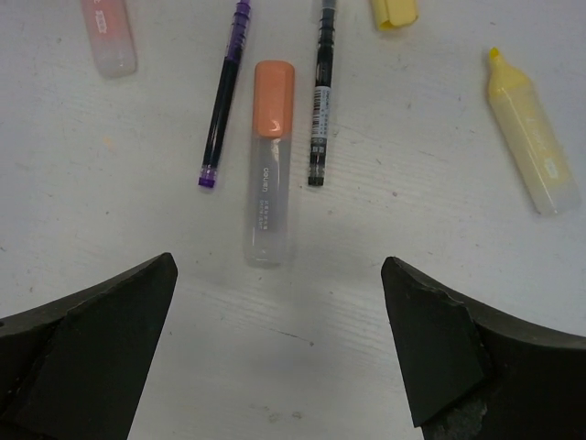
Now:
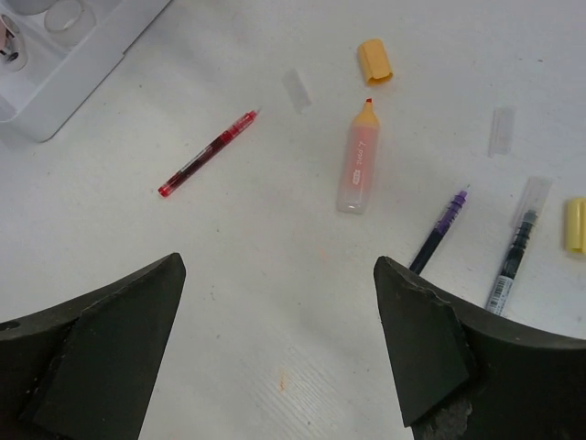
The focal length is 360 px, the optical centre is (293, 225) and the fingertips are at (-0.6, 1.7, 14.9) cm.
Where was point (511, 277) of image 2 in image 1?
[326, 84]
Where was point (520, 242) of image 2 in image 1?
[326, 37]
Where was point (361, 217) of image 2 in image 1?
[136, 75]
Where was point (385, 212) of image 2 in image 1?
[162, 59]
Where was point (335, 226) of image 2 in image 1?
[110, 101]
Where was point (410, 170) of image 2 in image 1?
out of view
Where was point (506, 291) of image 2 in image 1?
[325, 103]
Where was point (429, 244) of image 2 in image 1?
[224, 80]
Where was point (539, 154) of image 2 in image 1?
out of view
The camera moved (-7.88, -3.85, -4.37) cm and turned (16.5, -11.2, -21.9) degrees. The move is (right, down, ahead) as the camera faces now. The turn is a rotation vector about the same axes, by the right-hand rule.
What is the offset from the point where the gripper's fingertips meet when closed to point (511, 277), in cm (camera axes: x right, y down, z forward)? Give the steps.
Match in image 1: (326, 84)
Lens distortion: small
Without the rotation = (326, 84) rotated by (-16.5, 11.2, 21.9) degrees = (425, 223)
Parallax in x = 425 - 511 = -86 px
Pixels from centre = 425 - 293 = 132 px
Depth = (focal length * move right - pixels from centre * move ahead) / parallax = (360 * (-7.88) - 132 * (-4.37)) / (-86) = (-2836.8 - (-576.84)) / (-86) = -2259.96 / (-86) = 26.3 cm
Right of the camera: about 16.2 cm
Down from the camera: about 3.8 cm
Offset = (right, down, depth) - fingertips = (16.2, 3.8, 26.3) - (-0.6, 1.7, 14.9) = (16.8, 2.1, 11.4) cm
Between the fingers? no
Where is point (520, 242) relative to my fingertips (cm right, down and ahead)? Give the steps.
Match in image 1: (326, 37)
Lens distortion: small
Without the rotation = (326, 37) rotated by (-16.5, 11.2, 21.9) degrees = (438, 183)
Parallax in x = 438 - 520 = -82 px
Pixels from centre = 438 - 293 = 145 px
Depth = (focal length * move right - pixels from centre * move ahead) / parallax = (360 * (-7.88) - 145 * (-4.37)) / (-82) = (-2836.8 - (-633.65)) / (-82) = -2203.15 / (-82) = 26.9 cm
Right of the camera: about 17.2 cm
Down from the camera: about 1.3 cm
Offset = (right, down, depth) - fingertips = (17.2, 1.3, 26.9) - (-0.6, 1.7, 14.9) = (17.8, -0.4, 12.0) cm
Between the fingers? no
